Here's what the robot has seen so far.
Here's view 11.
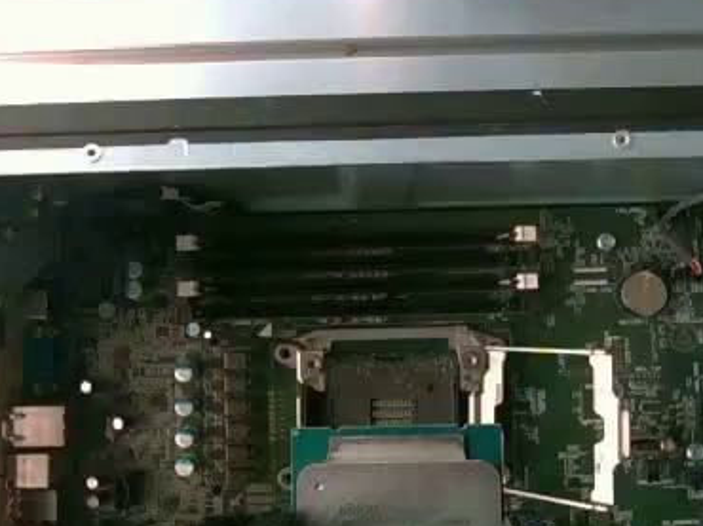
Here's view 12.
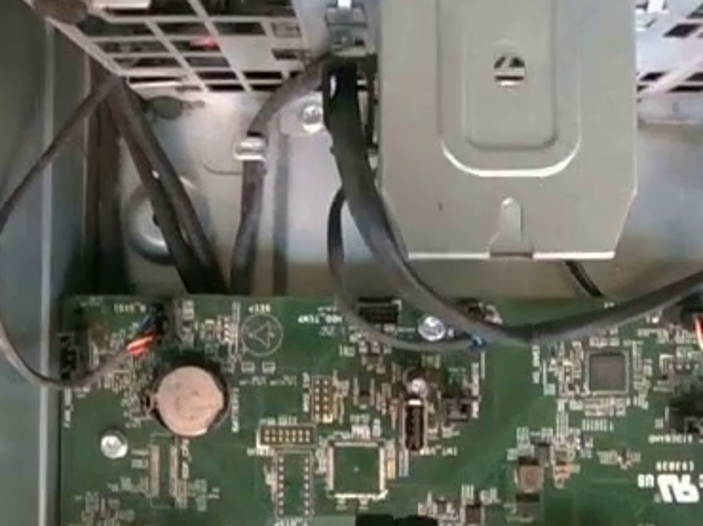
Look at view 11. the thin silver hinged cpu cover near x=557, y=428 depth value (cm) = 33.5
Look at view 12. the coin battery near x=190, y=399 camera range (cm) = 21.8
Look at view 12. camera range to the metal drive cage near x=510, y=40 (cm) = 14.3
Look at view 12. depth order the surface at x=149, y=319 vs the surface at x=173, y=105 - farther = surface at x=173, y=105
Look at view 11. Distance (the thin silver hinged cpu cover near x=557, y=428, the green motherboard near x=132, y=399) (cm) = 19.1
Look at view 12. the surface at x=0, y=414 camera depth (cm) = 19.4
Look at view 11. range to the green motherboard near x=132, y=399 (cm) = 34.0
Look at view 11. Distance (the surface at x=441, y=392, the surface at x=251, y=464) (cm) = 9.0
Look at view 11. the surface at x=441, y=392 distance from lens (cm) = 33.4
